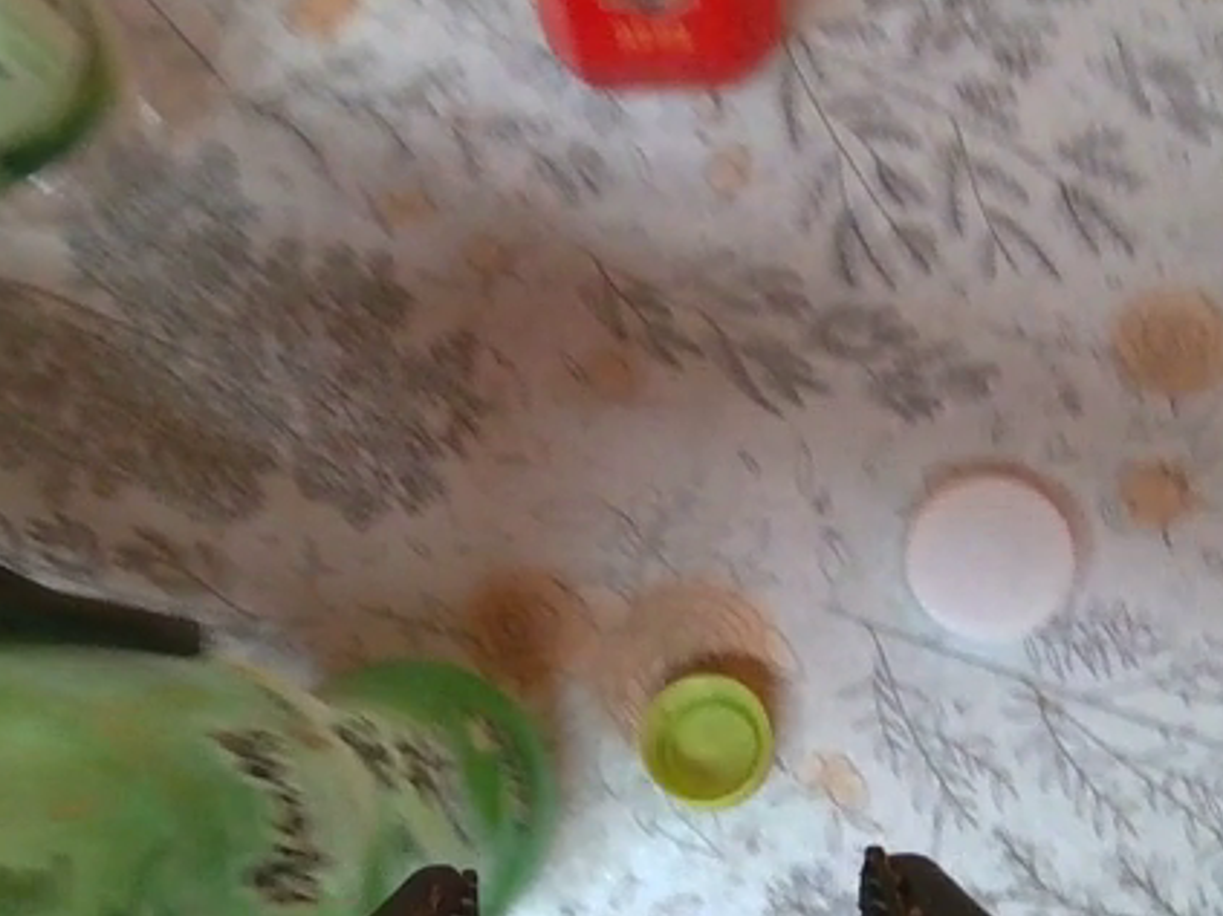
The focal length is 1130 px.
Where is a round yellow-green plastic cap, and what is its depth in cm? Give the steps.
Pixel: (709, 744)
Edge pixels: (708, 674), (708, 807)
Size in pixels = 807 − 674 = 133 px
Real size ≈ 3.1 cm
Depth = focal length × real size ÷ size in pixels = 1130 × 3.1 ÷ 133 = 26.3 cm
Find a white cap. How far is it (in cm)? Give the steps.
Pixel: (993, 550)
Edge pixels: (930, 497), (1051, 617)
Size in pixels = √((1051 − 930)² + (617 − 497)²) = 170 px
Real size ≈ 3.9 cm
Depth = focal length × real size ÷ size in pixels = 1130 × 3.9 ÷ 170 = 25.9 cm
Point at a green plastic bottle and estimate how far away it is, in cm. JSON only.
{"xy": [27, 876], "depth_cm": 9.3}
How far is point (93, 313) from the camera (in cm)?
31.1
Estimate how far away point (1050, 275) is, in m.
0.28
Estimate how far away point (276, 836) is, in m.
0.12
